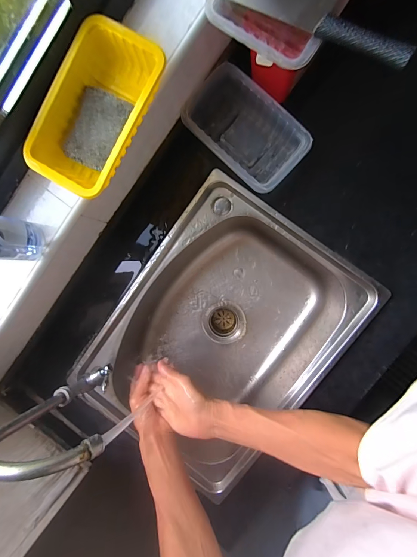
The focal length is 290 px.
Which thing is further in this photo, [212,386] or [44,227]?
[212,386]

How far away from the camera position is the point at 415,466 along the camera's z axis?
11.15 inches

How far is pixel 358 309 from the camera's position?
55.9 cm

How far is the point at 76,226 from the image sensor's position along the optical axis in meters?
0.474

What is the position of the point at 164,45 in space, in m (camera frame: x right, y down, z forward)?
(-0.062, -0.331, 0.410)

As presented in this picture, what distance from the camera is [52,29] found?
0.366 m

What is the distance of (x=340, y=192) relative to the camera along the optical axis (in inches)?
21.50

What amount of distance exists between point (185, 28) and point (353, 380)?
2.124 ft

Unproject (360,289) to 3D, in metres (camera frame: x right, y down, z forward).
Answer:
(0.292, 0.021, 0.553)

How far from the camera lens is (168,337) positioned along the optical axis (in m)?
0.779

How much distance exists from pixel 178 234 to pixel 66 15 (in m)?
0.351

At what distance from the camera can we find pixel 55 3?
14.19 inches

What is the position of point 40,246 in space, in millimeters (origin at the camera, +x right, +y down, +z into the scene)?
(-265, -51, 456)

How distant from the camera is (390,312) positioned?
538 mm

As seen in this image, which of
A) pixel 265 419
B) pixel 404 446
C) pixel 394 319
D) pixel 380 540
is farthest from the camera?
pixel 394 319

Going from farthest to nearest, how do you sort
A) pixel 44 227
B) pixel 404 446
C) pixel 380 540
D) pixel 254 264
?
pixel 254 264
pixel 44 227
pixel 404 446
pixel 380 540

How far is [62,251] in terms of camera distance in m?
0.488

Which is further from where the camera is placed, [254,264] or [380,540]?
[254,264]

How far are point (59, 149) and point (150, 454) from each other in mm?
503

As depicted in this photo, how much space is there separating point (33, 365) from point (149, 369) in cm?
27.7

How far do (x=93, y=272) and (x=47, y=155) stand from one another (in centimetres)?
28.5

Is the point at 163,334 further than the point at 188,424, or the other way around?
the point at 163,334

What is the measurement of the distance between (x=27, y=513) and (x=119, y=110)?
636 mm
